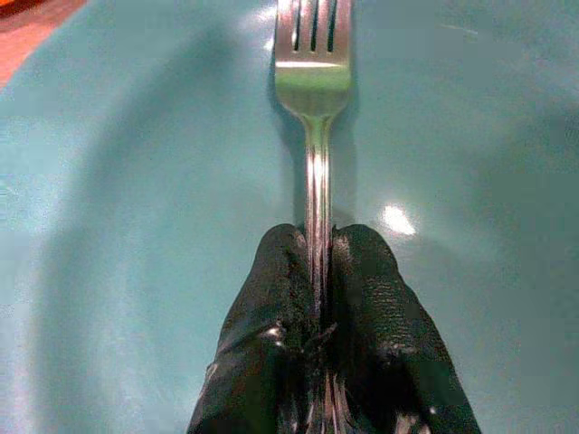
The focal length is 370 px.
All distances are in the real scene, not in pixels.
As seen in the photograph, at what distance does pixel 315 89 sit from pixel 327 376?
74 mm

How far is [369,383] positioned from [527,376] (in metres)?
0.054

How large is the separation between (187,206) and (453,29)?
0.091m

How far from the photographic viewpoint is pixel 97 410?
9.0cm

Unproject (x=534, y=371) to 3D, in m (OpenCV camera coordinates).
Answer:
(0.059, 0.038, 0.089)

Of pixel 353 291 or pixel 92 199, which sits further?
pixel 92 199

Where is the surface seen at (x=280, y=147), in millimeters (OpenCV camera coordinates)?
(-2, -20, 110)

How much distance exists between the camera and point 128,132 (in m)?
0.103

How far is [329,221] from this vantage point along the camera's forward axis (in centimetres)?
10.0

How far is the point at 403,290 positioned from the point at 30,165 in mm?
97

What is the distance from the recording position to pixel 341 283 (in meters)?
0.077

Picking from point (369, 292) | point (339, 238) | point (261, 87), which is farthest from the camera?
point (261, 87)

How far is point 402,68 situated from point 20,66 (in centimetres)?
10.3

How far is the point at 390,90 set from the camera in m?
0.107

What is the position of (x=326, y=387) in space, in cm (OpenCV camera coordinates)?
(0.8, 3.8, 7.9)

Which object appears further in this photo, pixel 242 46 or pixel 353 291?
pixel 242 46

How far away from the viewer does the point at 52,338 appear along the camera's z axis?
92mm

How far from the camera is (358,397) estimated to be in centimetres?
6.3

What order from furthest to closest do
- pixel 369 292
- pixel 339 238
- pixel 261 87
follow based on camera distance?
pixel 261 87
pixel 339 238
pixel 369 292

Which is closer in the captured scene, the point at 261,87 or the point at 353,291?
the point at 353,291

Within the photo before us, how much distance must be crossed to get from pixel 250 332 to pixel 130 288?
53mm

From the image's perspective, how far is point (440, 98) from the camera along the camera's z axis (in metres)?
0.106

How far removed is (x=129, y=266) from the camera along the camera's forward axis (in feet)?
0.333
